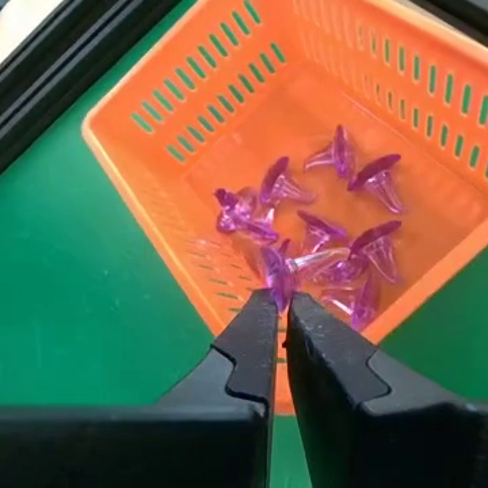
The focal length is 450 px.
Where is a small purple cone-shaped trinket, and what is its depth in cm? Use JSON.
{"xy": [374, 180], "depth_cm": 18.2}
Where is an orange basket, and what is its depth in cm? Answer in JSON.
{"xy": [269, 69], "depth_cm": 22.0}
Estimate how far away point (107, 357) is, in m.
0.22
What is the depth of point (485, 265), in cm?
16.0
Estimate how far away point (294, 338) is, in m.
0.09
